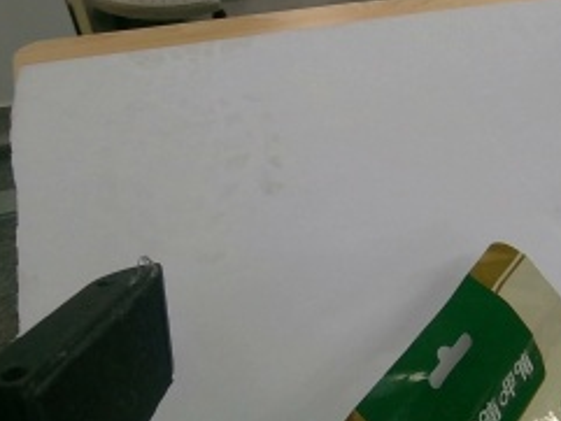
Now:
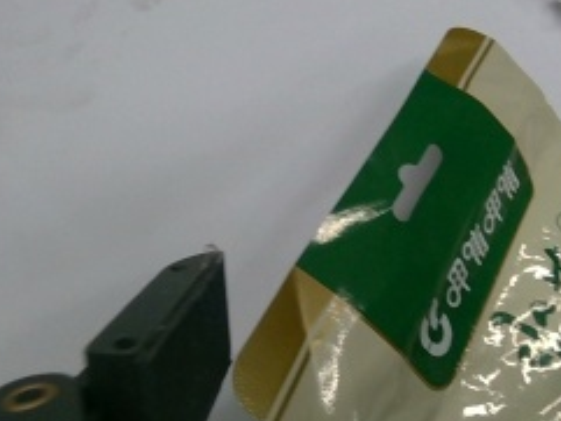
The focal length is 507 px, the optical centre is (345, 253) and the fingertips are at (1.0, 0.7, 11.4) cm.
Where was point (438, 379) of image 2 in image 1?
out of view
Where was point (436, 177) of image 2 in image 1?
[465, 358]
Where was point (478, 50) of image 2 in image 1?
[511, 262]
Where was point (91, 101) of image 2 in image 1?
[224, 259]
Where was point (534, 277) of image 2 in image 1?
out of view
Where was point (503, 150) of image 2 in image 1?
[522, 341]
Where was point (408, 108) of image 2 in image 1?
[451, 303]
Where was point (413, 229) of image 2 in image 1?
[442, 395]
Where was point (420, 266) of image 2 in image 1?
out of view
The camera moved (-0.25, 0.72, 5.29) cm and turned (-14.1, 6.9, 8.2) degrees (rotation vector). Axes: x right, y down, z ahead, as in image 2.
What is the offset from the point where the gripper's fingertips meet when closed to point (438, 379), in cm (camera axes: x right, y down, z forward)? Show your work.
Match in image 1: out of view, so can't triangulate
Estimated depth ≈ 11.9 cm
Right of the camera = (x - centre x) * depth / focal length = (438 - 345) * 11.9 / 507 = 2.2 cm
Down from the camera = (y - centre y) * depth / focal length = (379 - 253) * 11.9 / 507 = 3.0 cm
From the fingertips = (right, down, depth) - fingertips = (2.2, 3.0, 11.9) - (1.0, 0.7, 11.4) = (1.2, 2.3, 0.5) cm
Would closing now pinch that exact spot? no
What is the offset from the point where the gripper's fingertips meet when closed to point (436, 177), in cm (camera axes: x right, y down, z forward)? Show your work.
Match in image 1: (465, 358)
Lens distortion: small
Without the rotation = (465, 358) rotated by (14.1, -6.9, -8.2) degrees = (405, 218)
Disparity in y = 218 - 177 = 41 px
Pixels from centre = 218 - 253 = -35 px
Depth = (focal length * move down - pixels from centre * move ahead) / disparity = (507 * 0.72 - (-35) * 5.29) / 41 = (365.04 - (-185.15)) / 41 = 550.19 / 41 = 13.4 cm
Right of the camera = (x - centre x) * depth / focal length = (436 - 345) * 13.4 / 507 = 2.4 cm
Down from the camera = (y - centre y) * depth / focal length = (177 - 253) * 13.4 / 507 = -2.0 cm
From the fingertips = (right, down, depth) - fingertips = (2.4, -2.0, 13.4) - (1.0, 0.7, 11.4) = (1.4, -2.7, 2.0) cm
Would closing now pinch that exact spot? no
